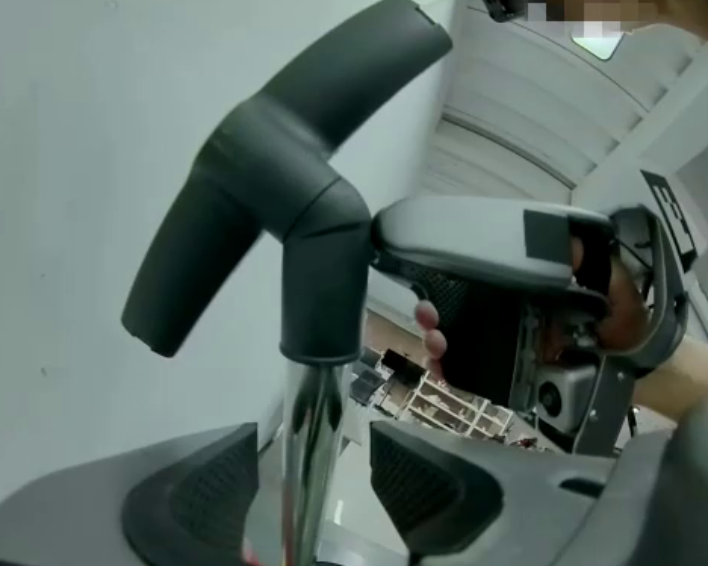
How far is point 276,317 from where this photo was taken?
23.46 inches

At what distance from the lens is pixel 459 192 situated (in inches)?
81.21

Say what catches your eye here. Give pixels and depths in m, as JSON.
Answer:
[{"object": "dark grey floor nozzle", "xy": [276, 159], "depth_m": 0.081}]

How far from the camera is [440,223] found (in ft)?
0.267

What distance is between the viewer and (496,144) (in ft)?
4.723

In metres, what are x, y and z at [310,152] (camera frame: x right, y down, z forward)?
(-0.016, -0.055, 0.090)

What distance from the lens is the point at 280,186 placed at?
0.273 ft

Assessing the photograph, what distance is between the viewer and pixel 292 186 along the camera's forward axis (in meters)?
0.084

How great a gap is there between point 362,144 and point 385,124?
14.6 cm

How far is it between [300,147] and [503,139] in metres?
1.943

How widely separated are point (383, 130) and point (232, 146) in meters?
0.694

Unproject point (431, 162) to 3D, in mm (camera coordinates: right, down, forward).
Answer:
(698, -1063, 1932)

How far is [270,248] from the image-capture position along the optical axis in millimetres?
426

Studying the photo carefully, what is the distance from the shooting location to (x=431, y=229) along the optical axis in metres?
0.082
